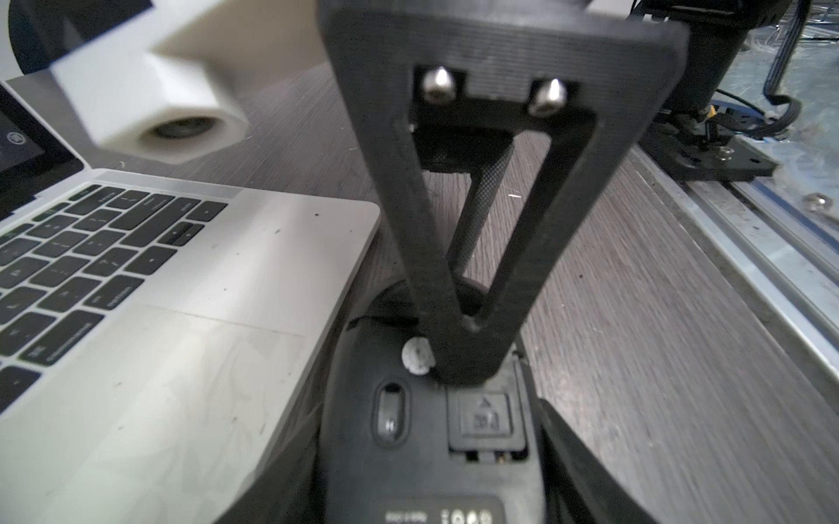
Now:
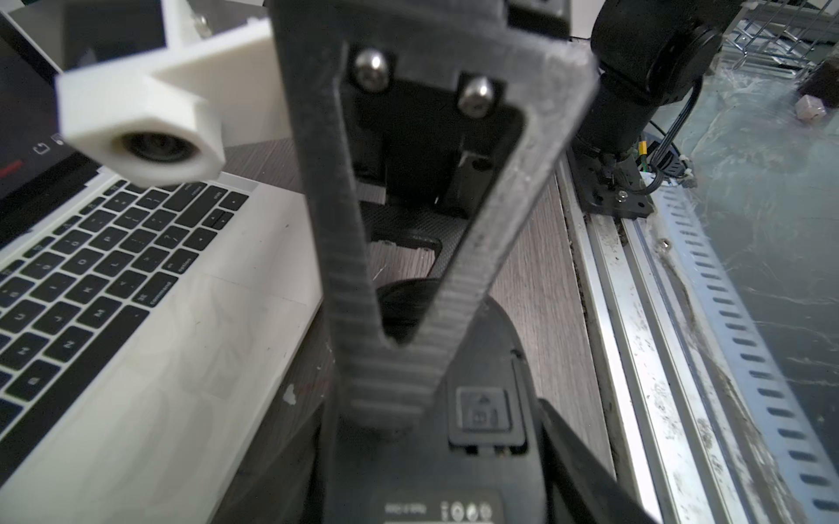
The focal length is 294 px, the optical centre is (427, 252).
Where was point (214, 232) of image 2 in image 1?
[173, 249]
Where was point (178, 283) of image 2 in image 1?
[102, 322]
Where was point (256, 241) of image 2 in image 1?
[231, 254]
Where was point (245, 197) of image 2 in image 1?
[223, 205]
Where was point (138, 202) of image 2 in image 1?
[77, 224]
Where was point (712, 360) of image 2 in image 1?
out of view
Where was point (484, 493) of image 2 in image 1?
moved
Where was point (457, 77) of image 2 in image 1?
moved
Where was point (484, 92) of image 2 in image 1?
moved
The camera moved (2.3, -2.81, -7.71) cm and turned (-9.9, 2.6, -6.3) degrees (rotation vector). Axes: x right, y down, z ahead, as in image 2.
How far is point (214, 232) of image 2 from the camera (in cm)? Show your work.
Same point in image 1: (173, 249)
Lens distortion: small
Without the rotation = (173, 249) rotated by (9.9, -2.6, 6.3) degrees = (147, 166)
Disparity in x = 147 - 214 = -67 px
Pixels from centre = 147 - 427 = -280 px
Depth = (focal length * move right - pixels from centre * move ahead) / disparity = (294 * 2.3 - (-280) * (-7.71)) / (-67) = (676.2 - 2158.8) / (-67) = -1482.6 / (-67) = 22.1 cm
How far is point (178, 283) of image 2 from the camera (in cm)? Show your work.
Same point in image 1: (102, 322)
Lens distortion: small
Without the rotation = (102, 322) rotated by (9.9, -2.6, 6.3) degrees = (73, 235)
Disparity in x = 73 - 178 = -105 px
Pixels from centre = 73 - 427 = -354 px
Depth = (focal length * move right - pixels from centre * move ahead) / disparity = (294 * 2.3 - (-354) * (-7.71)) / (-105) = (676.2 - 2729.34) / (-105) = -2053.14 / (-105) = 19.6 cm
